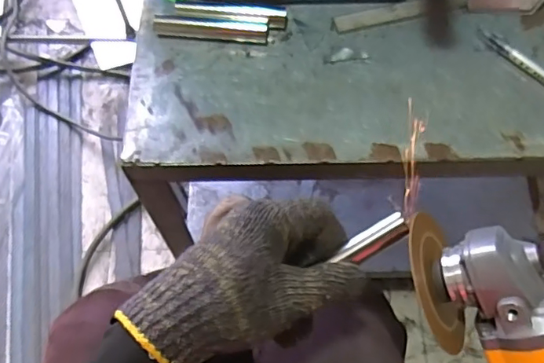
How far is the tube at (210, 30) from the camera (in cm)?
60.4
